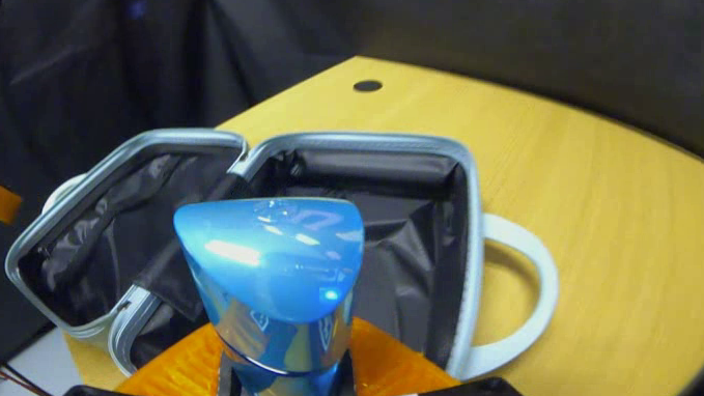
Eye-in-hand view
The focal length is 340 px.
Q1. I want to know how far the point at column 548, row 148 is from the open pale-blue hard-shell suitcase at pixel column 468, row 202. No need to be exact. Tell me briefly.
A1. Just about 24 centimeters.

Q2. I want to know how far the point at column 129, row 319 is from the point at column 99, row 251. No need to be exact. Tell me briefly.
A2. Just about 16 centimeters.

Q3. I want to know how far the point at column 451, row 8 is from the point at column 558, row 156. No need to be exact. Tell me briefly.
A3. Just about 31 centimeters.

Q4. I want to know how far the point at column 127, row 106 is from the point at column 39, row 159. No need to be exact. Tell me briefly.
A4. Just about 28 centimeters.

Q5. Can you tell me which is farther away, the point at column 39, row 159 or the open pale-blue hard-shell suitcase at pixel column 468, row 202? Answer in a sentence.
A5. That's the point at column 39, row 159.

